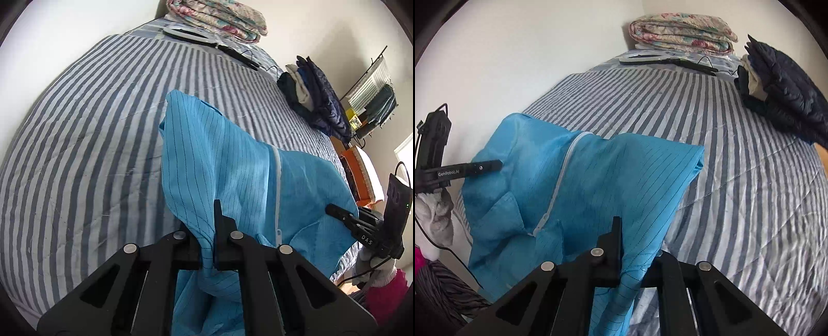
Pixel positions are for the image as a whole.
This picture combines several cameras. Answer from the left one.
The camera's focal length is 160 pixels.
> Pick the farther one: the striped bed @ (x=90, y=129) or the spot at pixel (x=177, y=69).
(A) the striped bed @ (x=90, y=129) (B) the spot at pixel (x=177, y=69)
B
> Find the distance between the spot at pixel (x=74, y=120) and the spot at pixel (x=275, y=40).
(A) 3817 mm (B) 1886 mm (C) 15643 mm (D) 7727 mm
B
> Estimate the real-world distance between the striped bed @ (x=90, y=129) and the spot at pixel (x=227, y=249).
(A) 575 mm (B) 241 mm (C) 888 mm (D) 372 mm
B
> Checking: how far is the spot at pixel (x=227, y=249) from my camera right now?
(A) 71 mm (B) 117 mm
A
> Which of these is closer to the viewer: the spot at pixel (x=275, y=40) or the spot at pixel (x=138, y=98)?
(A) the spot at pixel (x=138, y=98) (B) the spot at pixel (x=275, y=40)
A
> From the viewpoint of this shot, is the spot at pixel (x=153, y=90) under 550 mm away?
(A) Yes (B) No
A
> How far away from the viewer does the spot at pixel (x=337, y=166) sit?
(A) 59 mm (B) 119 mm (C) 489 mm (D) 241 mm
C
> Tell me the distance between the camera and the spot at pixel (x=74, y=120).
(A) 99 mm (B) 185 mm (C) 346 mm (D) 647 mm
B
